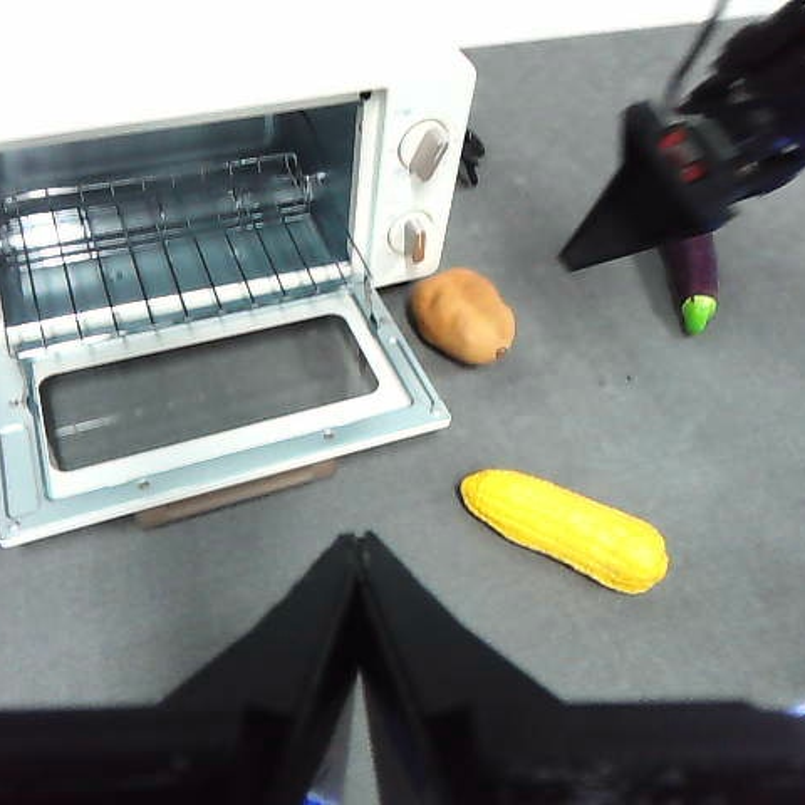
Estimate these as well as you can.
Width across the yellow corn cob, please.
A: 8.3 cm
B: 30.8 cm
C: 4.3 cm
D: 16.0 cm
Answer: C: 4.3 cm
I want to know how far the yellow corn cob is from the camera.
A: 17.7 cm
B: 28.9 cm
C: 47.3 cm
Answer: C: 47.3 cm
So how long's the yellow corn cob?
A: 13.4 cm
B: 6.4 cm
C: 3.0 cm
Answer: A: 13.4 cm
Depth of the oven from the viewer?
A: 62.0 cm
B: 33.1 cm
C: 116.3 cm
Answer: A: 62.0 cm
